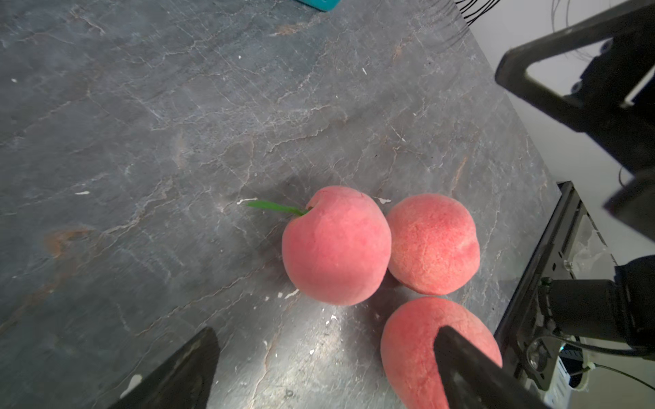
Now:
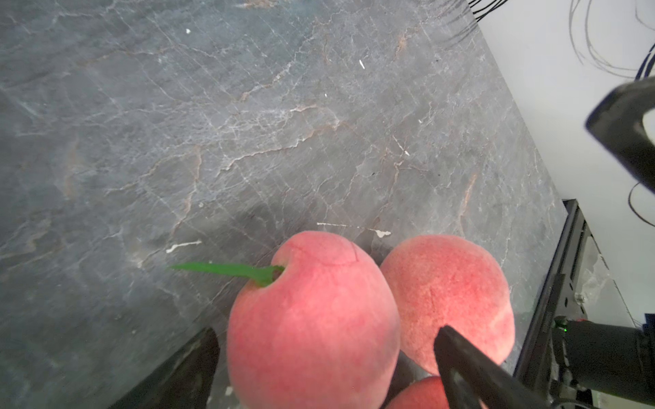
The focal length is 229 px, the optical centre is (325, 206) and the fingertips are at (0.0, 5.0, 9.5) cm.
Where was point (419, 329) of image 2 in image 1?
[409, 255]
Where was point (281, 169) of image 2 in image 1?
[306, 151]
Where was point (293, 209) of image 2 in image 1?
[316, 179]
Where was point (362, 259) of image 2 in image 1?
[365, 197]
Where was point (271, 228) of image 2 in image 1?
[302, 192]
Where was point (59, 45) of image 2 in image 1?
[167, 73]
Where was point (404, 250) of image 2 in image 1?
[399, 205]
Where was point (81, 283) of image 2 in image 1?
[191, 219]
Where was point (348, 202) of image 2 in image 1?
[357, 177]
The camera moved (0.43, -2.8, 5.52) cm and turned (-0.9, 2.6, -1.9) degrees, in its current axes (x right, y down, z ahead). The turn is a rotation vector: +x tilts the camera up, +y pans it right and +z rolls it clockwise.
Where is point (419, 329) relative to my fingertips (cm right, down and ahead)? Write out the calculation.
Same point in image 1: (409, 255)
Lens distortion: small
Without the rotation = (409, 255) rotated by (0.9, -2.6, 1.9) degrees = (396, 253)
Disparity in y = 253 - 329 = -76 px
Pixels from centre = 253 - 206 = 47 px
Depth = (focal length × move down - pixels from centre × move ahead) / disparity = (229 × (-2.8) - 47 × 5.52) / (-76) = (-641.2 - 259.44) / (-76) = -900.64 / (-76) = 11.9 cm
Right of the camera ≈ 4.9 cm
Down from the camera ≈ 6.0 cm
Offset = (right, down, depth) - fingertips = (4.9, 6.0, 11.9) - (0.0, 5.0, 9.5) = (4.9, 1.0, 2.4) cm
Between the fingers? no
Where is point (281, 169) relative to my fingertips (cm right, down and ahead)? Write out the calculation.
Same point in image 1: (306, 151)
Lens distortion: small, but non-square pixels can throw off triangulation
Depth by eye ≈ 15.3 cm
Right of the camera ≈ -3.0 cm
Down from the camera ≈ -2.3 cm
Offset = (right, down, depth) - fingertips = (-3.0, -2.3, 15.3) - (0.0, 5.0, 9.5) = (-3.0, -7.3, 5.8) cm
Between the fingers? no
